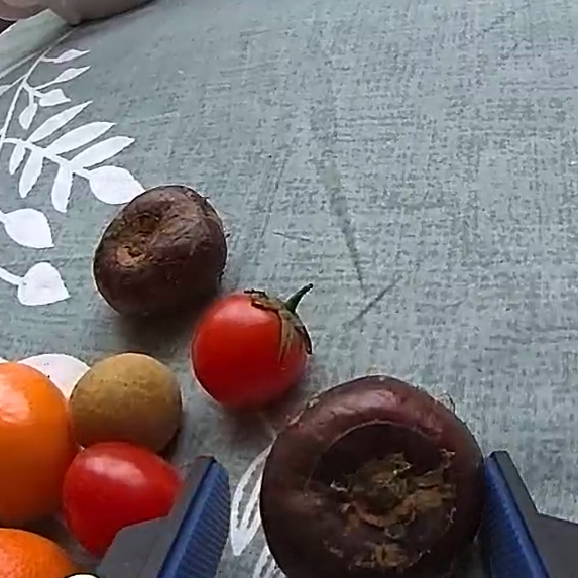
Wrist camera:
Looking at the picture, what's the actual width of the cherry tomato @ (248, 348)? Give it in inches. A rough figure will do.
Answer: 1
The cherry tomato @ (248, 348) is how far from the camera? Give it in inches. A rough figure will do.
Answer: 6
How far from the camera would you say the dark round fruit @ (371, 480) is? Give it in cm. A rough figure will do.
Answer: 11
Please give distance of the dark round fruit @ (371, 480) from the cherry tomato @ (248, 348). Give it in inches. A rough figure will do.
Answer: 2
